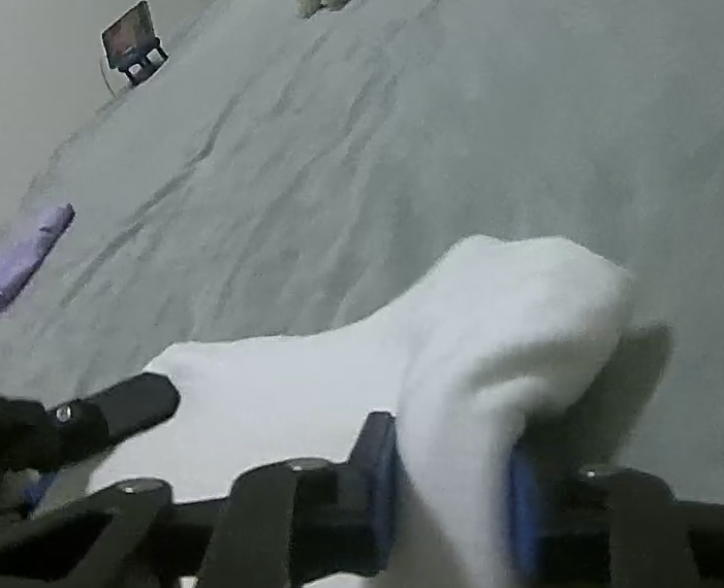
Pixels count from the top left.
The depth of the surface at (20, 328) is 22.9 in.
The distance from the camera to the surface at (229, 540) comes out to 3.2 in.
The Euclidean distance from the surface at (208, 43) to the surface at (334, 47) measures 22.1 in.
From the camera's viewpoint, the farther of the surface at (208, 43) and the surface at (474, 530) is the surface at (208, 43).
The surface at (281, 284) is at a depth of 12.5 in.
